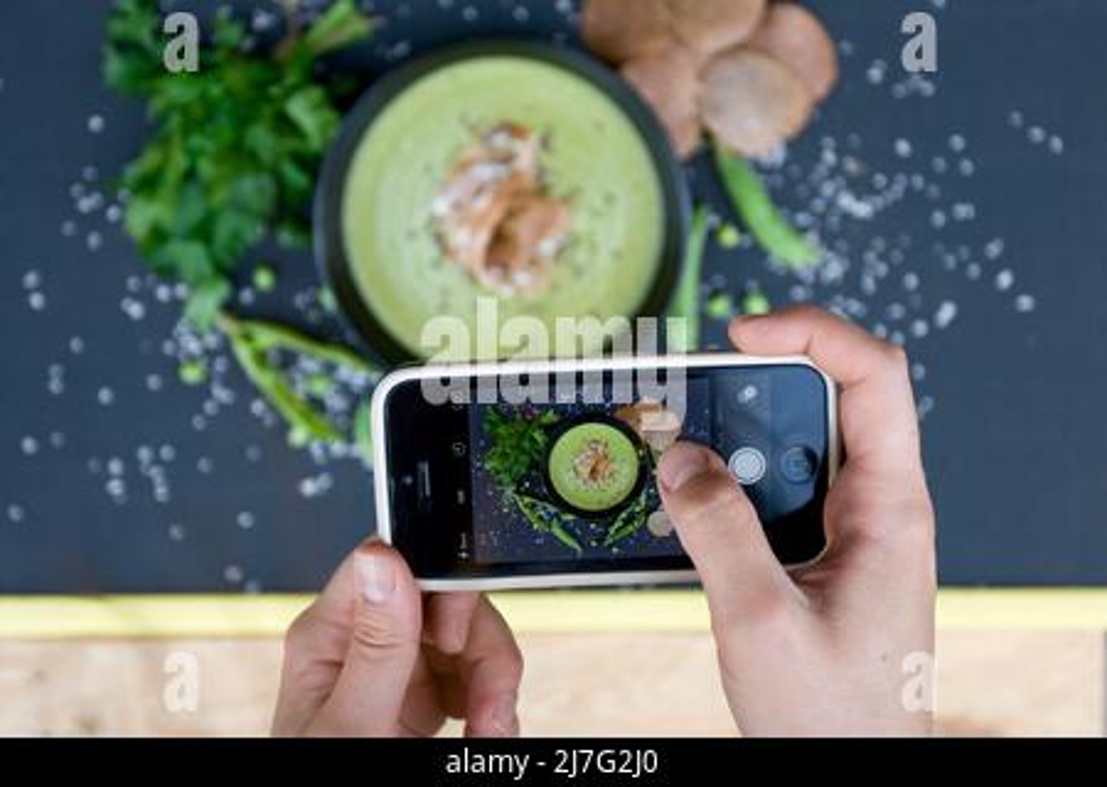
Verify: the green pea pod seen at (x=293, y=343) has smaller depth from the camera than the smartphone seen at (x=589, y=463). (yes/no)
no

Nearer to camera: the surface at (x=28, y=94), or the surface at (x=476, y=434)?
the surface at (x=476, y=434)

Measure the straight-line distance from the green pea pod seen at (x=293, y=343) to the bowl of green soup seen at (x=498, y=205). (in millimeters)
~93 mm

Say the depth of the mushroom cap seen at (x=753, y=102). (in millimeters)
~739 mm

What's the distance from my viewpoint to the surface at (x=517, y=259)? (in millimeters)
~736 mm

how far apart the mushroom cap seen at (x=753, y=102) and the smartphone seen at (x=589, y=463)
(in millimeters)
~170 mm

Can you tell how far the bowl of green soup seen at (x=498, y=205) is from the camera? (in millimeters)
~732 mm

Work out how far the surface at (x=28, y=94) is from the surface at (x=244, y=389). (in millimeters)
~137 mm

